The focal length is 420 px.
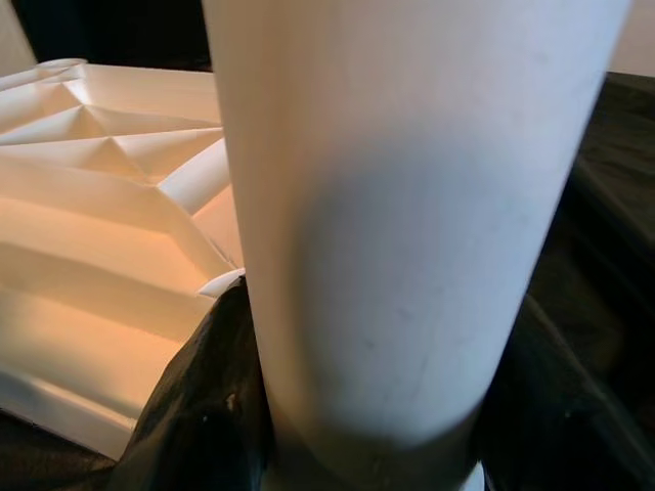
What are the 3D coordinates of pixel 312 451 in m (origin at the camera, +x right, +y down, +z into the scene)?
(-0.002, 0.032, 0.063)

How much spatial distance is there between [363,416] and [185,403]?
0.025 m

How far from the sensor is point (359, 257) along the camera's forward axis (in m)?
0.049

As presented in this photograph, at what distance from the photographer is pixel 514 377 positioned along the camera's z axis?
58 mm

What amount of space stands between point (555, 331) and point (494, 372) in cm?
1.1

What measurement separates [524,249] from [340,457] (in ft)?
0.131

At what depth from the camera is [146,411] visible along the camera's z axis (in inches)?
2.41

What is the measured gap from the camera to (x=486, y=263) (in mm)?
50

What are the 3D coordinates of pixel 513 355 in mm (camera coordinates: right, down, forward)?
(27, 17, 59)

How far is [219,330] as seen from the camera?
6.5cm

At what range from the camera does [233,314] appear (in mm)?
67

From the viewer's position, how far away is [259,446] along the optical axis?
64 millimetres

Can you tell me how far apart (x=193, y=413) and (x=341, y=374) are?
0.069 feet

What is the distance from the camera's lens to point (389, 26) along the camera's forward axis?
4.1cm

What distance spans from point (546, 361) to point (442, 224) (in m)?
0.027

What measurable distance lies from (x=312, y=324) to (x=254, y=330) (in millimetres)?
16

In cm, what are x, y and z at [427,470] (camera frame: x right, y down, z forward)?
(1.5, 3.5, 6.3)

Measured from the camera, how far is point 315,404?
0.190 feet
